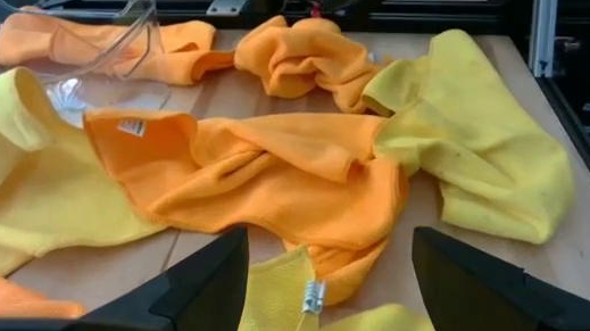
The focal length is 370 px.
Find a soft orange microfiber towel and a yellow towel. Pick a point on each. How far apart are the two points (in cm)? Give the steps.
Soft orange microfiber towel: pixel (279, 172), depth ≈ 32.6 cm
Yellow towel: pixel (460, 133), depth ≈ 32.4 cm
Difference in the image plane ≈ 16.4 cm
Depth difference = 32.6 - 32.4 = 0.2 cm
Distance = √(difference in the image plane² + depth difference²) = √(16.4² + 0.2²) = 16.4 cm
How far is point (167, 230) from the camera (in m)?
0.307
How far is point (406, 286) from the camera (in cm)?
26.7
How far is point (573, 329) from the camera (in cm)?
5.3
